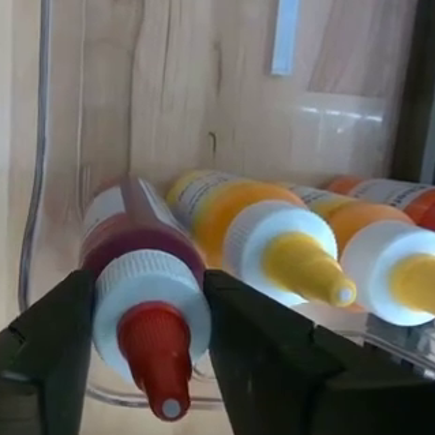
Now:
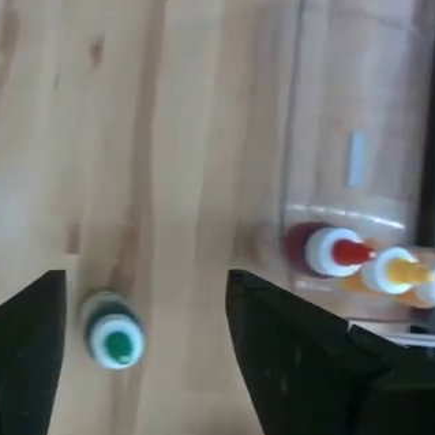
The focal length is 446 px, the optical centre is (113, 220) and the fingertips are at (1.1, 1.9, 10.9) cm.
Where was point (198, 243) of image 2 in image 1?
[11, 192]
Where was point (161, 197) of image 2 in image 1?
out of view
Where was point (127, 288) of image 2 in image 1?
out of view
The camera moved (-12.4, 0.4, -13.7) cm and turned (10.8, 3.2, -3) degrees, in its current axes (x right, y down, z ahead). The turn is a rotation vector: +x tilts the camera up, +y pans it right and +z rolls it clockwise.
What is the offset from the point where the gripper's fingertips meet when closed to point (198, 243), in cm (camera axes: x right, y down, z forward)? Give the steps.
In image 1: (11, 192)
Lens distortion: small
With the camera's turn undone = (11, 192) rotated by (-10.8, -3.2, 3) degrees = (-17, 270)
Parallax in x = -17 − 198 = -215 px
Pixels from centre = -17 − 113 = -130 px
Depth = (focal length × move right − pixels from centre × move ahead) / parallax = (446 × (-12.4) − (-130) × (-13.7)) / (-215) = (-5530.4 − 1781) / (-215) = -7311.4 / (-215) = 34.0 cm
Right of the camera = (x − centre x) × depth / focal length = (198 − 113) × 34.0 / 446 = 6.5 cm
Down from the camera = (y − centre y) × depth / focal length = (243 − 220) × 34.0 / 446 = 1.8 cm
From the fingertips = (right, down, depth) − fingertips = (6.5, 1.8, 34.0) − (1.1, 1.9, 10.9) = (5.4, -0.1, 23.1) cm
Between the fingers? no
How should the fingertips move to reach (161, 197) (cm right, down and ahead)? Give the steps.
In image 1: out of view, so can't triangulate
Depth ≈ 33.9 cm
Right of the camera = (x − centre x) × depth / focal length = (161 − 113) × 33.9 / 446 = 3.6 cm
Down from the camera = (y − centre y) × depth / focal length = (197 − 220) × 33.9 / 446 = -1.7 cm
From the fingertips = (right, down, depth) − fingertips = (3.6, -1.7, 33.9) − (1.1, 1.9, 10.9) = (2.5, -3.6, 23.0) cm
Between the fingers? no
